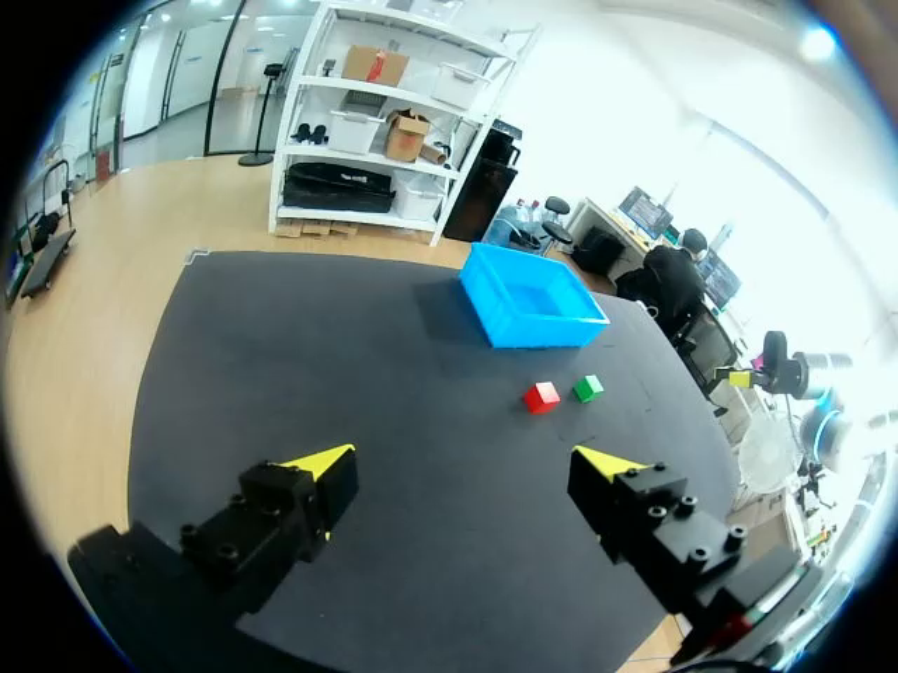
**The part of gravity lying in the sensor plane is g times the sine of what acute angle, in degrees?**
Roughly 47 degrees

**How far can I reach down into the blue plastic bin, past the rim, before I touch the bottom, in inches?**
Roughly 2.6 inches

